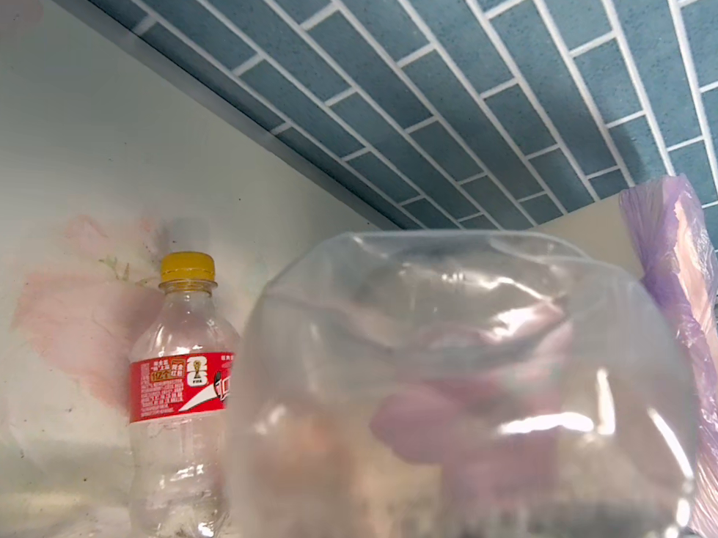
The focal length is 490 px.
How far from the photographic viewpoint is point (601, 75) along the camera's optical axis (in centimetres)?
37.8

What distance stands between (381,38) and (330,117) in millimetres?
105

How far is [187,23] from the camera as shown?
41.2 centimetres

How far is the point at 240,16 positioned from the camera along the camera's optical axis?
0.40 metres

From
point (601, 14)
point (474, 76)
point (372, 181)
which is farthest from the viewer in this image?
point (372, 181)

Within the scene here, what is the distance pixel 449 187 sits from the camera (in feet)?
1.78

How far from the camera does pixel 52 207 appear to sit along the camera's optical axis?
1.117 ft

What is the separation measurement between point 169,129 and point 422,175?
240mm

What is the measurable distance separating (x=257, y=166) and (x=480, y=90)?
20.2 cm

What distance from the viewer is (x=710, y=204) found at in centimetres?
50.1

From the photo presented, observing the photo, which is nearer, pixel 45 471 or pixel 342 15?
pixel 45 471

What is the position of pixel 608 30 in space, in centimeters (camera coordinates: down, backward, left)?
(-16.9, -34.2, -18.8)

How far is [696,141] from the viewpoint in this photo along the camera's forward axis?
424 mm

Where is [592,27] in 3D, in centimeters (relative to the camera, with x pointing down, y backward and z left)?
(-17.0, -34.2, -17.5)

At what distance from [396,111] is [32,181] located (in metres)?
0.26

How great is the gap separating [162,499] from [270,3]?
1.026 feet

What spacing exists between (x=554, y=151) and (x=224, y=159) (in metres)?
0.30

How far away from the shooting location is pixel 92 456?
1.058ft

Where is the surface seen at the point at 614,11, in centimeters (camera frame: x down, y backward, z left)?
(-17.5, -32.8, -18.6)

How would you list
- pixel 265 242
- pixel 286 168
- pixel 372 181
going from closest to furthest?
pixel 265 242
pixel 286 168
pixel 372 181

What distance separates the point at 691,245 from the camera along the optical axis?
0.27 meters

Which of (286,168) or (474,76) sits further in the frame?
(286,168)

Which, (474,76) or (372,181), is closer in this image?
(474,76)
